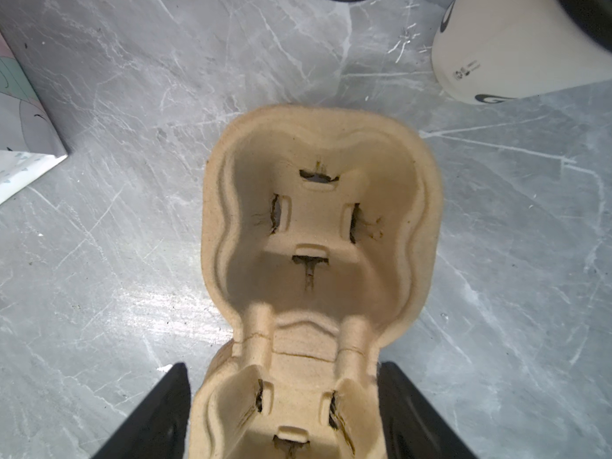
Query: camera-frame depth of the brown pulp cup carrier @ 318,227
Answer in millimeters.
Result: ~174 millimeters
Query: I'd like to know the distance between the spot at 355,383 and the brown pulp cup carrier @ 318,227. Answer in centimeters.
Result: ~7.7 centimeters
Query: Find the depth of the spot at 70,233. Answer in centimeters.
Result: ~19.8 centimeters
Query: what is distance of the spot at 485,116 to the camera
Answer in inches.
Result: ~7.7 inches
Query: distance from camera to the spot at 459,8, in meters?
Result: ~0.147 meters
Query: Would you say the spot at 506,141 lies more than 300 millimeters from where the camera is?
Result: no
